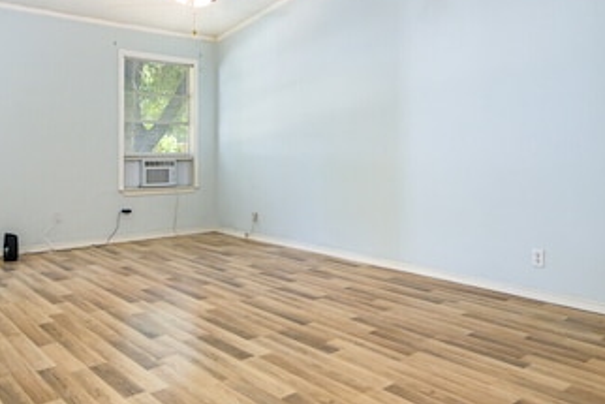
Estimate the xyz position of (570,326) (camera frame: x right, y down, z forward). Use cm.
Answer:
(166, 74, 327)

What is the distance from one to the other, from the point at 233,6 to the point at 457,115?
10.6ft

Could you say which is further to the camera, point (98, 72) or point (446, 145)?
point (98, 72)

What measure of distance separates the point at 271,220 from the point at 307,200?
0.73 metres

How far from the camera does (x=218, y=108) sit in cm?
711

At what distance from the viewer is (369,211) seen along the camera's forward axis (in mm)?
5064

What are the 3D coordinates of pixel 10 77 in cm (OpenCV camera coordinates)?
(-318, -137, 551)

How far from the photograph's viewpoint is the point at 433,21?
14.0ft

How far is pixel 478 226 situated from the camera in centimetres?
413

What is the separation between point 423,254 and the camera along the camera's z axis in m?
4.58

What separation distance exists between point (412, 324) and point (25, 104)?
4770mm

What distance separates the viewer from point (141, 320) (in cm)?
355

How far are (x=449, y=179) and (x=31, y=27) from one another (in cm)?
481

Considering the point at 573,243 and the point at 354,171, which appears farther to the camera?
the point at 354,171

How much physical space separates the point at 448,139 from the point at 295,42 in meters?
2.38

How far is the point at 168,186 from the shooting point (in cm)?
682

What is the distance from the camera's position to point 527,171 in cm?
377

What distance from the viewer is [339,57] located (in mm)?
5219

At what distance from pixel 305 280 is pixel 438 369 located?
76.5 inches

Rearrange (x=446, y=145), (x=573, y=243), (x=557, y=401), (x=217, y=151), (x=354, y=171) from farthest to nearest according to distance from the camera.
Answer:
(x=217, y=151) → (x=354, y=171) → (x=446, y=145) → (x=573, y=243) → (x=557, y=401)

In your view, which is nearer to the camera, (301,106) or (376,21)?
(376,21)

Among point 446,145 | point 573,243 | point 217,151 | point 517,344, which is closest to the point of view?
point 517,344

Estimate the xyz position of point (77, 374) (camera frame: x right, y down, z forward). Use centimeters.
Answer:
(-111, 83, 271)
